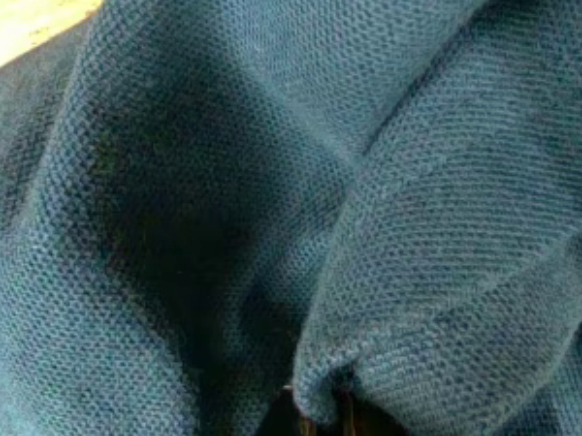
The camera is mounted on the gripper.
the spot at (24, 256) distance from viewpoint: 9.2 centimeters
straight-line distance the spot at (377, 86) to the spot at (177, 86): 2.9 centimeters
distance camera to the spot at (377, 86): 8.6 centimeters
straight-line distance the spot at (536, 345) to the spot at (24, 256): 7.3 centimeters
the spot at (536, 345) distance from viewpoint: 8.7 centimeters
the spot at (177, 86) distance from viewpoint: 9.1 centimeters
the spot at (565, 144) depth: 8.7 centimeters
